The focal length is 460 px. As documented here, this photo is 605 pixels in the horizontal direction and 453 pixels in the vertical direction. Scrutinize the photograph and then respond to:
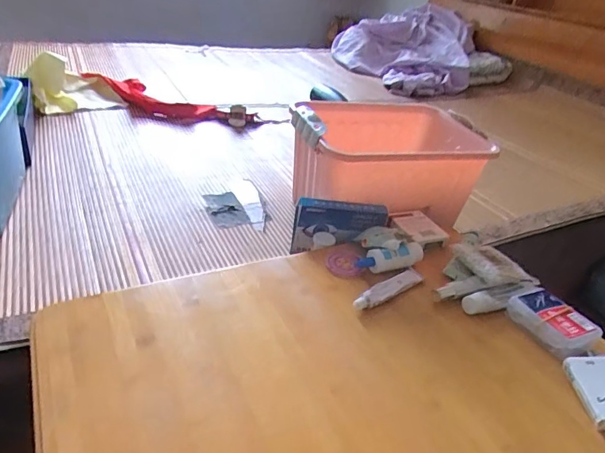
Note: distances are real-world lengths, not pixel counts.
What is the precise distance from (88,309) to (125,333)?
0.180 feet

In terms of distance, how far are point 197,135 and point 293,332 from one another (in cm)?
72.4

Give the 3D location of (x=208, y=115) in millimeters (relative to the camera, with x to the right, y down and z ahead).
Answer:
(-231, -273, 1126)

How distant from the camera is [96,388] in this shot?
0.42 metres

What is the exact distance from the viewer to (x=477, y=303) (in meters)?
0.56

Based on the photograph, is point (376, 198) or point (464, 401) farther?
point (376, 198)

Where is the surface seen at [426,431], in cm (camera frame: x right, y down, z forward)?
(11.0, 18.2, 40.8)

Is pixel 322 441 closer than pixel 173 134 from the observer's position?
Yes

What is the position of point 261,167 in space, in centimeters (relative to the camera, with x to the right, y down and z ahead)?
(-8.1, -11.7, 91.3)

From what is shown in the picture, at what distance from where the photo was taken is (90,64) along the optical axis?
1.54 m

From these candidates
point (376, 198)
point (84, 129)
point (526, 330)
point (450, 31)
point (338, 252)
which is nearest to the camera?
point (526, 330)

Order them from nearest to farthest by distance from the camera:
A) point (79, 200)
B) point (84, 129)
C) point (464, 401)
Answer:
point (464, 401) → point (79, 200) → point (84, 129)

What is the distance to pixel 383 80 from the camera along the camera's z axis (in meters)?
1.72

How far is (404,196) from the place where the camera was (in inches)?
28.23

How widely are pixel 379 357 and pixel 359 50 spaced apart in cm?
167.5

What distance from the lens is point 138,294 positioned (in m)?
0.52

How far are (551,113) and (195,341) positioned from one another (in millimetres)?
1653

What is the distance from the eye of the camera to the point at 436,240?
663 mm

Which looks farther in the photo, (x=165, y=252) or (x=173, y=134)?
(x=173, y=134)

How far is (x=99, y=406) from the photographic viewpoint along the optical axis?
15.73 inches

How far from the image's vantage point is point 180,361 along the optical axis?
454 millimetres

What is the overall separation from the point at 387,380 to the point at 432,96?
1.37 metres

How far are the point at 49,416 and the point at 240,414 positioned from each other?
0.16m
